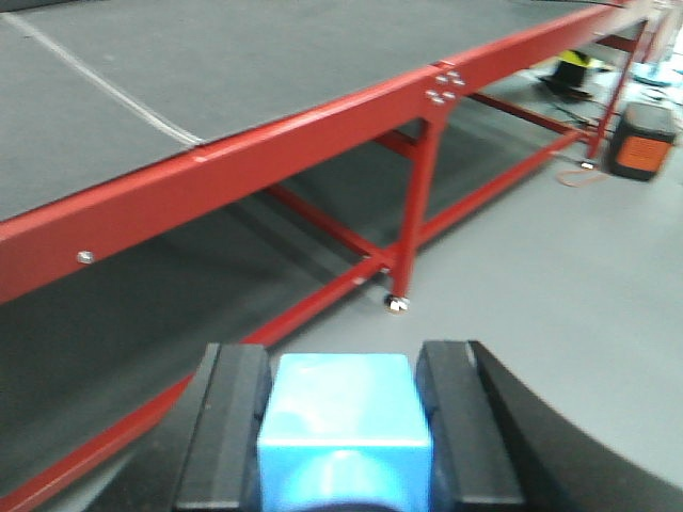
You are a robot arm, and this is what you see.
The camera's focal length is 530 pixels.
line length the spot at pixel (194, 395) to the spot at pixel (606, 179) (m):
2.48
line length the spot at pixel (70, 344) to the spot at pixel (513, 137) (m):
2.05
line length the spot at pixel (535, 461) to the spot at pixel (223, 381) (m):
0.06
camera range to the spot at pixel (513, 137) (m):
2.54
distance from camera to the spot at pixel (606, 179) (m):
2.28
